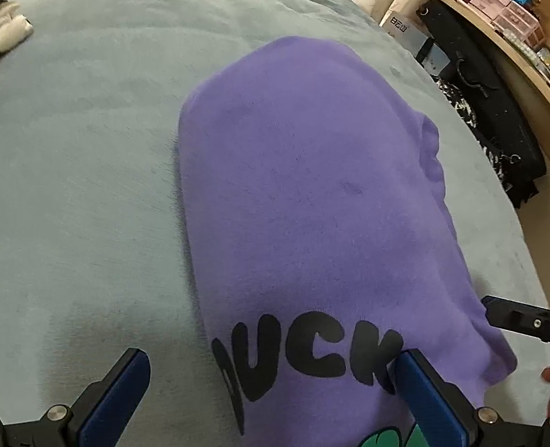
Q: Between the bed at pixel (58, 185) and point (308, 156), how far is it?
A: around 13.8 cm
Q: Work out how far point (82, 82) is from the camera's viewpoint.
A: around 17.5 cm
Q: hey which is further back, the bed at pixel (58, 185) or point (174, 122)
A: point (174, 122)
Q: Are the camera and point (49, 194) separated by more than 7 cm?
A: yes
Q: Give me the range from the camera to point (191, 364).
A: around 11.7 cm
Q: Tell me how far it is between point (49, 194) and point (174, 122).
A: around 9.5 cm
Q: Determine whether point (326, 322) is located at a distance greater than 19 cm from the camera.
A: no
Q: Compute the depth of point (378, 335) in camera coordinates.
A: around 10.3 cm
